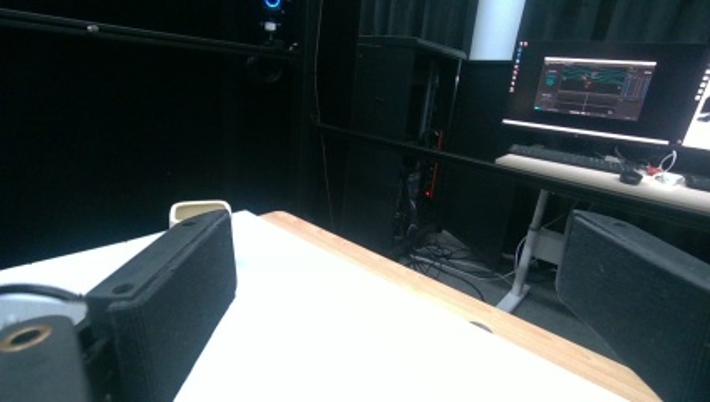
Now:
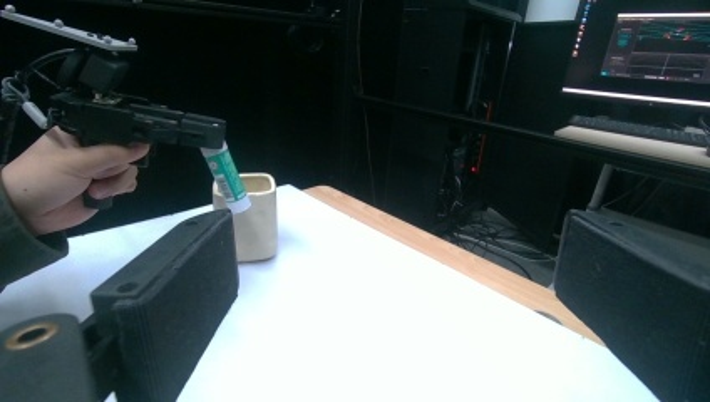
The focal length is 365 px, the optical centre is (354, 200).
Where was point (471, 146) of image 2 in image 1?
[424, 172]
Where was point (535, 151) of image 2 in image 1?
[482, 177]
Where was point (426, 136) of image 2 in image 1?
[381, 163]
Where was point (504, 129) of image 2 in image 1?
[451, 157]
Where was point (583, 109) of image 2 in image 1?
[521, 139]
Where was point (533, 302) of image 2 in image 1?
[471, 315]
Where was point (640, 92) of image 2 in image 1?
[567, 125]
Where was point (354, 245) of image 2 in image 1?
[308, 267]
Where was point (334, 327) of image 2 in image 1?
[287, 344]
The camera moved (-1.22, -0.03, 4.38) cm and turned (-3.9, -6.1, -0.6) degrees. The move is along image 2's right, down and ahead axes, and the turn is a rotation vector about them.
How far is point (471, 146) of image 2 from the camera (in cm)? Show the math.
In image 1: (424, 172)
Lens distortion: small
Corrected for the turn = (424, 172) rotated by (3.9, 6.1, 0.6) degrees = (466, 147)
Disparity in x = 466 − 471 = -5 px, too small to triangulate
Depth ≈ 217.0 cm
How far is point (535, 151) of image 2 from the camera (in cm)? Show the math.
In image 1: (482, 177)
Lens distortion: small
Corrected for the turn = (482, 177) rotated by (3.9, 6.1, 0.6) degrees = (529, 152)
Disparity in x = 529 − 535 = -6 px, too small to triangulate
Depth ≈ 190.1 cm
